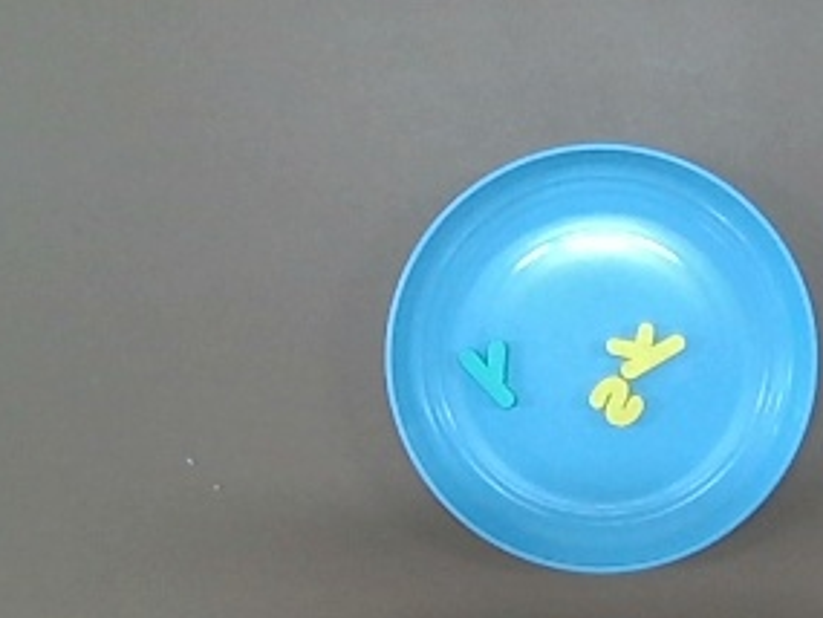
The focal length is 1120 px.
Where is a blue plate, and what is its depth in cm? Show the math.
Location: (602, 342)
Endpoints: (506, 167), (697, 549)
Apparent span = sqrt((697 - 506)**2 + (549 - 167)**2) = 427 px
Actual span ~ 19.7 cm
Distance from the camera = focal length * actual span / apparent span = 1120 * 19.7 / 427 = 51.7 cm
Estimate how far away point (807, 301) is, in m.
0.501
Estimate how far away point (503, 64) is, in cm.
52.7
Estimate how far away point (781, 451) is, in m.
0.514
